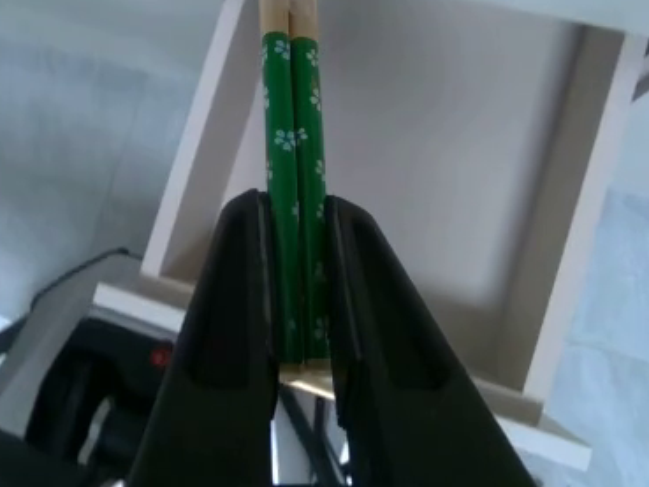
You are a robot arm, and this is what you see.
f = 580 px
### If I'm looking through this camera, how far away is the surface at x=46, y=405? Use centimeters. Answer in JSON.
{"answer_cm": 81.1}

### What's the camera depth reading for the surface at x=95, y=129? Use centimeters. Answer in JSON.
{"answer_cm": 105.0}

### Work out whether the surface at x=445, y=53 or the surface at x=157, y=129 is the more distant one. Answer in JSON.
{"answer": "surface at x=157, y=129"}

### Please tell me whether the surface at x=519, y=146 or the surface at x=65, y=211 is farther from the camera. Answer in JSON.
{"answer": "surface at x=65, y=211"}

